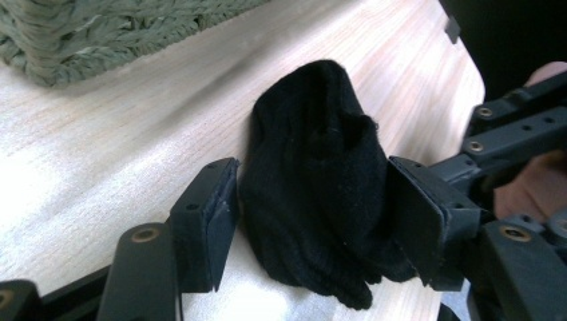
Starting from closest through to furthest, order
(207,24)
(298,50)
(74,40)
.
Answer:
(74,40) → (207,24) → (298,50)

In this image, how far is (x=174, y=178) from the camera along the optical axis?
98 mm

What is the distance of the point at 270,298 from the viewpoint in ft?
0.351

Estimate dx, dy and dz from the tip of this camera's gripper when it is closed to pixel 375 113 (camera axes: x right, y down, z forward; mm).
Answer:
(48, -37, 73)

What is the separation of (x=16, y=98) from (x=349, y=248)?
0.102 meters

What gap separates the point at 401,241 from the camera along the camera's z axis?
84 mm

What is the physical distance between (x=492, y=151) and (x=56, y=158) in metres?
0.158

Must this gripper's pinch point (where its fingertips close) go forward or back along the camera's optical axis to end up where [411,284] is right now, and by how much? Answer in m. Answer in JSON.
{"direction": "forward", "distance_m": 0.048}

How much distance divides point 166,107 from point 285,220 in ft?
0.190

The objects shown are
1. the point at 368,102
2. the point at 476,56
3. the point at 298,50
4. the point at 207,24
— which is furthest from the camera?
the point at 476,56

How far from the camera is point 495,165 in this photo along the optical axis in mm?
126

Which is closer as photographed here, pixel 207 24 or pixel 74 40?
pixel 74 40

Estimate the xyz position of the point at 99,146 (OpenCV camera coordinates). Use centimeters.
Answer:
(-5.5, -0.4, 8.7)

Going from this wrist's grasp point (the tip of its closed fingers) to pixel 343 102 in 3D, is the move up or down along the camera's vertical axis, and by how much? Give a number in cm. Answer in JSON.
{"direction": "up", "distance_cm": 2.5}

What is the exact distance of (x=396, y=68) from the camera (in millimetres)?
221

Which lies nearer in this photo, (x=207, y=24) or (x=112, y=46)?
(x=112, y=46)

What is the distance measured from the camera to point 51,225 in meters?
0.075

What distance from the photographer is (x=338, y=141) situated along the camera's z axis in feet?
0.281

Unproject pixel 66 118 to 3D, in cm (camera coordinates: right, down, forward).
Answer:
(-6.3, -1.2, 8.3)

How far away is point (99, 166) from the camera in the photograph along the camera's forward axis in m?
0.085

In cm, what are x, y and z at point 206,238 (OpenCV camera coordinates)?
(-1.7, 1.8, 6.5)

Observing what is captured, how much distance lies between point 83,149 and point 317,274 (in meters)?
0.079

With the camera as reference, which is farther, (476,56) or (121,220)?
(476,56)

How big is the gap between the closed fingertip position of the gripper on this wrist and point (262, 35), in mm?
77

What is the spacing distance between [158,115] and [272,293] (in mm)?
77

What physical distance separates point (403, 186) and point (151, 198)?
0.251 feet

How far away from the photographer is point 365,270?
3.55 inches
